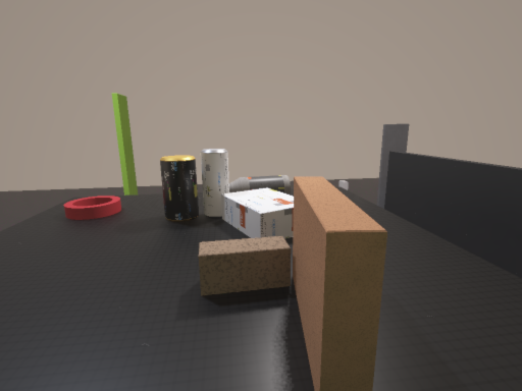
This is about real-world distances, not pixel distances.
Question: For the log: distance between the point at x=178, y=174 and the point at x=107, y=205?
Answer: 19cm

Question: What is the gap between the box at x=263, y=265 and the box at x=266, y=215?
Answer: 9cm

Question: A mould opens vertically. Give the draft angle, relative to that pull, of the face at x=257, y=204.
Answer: 90 deg

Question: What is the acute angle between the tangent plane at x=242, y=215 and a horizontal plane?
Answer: 90 deg

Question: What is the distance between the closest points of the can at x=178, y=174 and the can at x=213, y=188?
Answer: 1cm

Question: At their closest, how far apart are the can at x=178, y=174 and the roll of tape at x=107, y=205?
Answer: 12cm

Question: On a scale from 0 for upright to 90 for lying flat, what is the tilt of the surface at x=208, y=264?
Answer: 0 deg

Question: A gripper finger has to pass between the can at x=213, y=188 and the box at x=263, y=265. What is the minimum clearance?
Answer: 23cm

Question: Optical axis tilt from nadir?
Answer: 77 deg

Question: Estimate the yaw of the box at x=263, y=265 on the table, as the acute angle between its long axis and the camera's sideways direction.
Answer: 10 deg

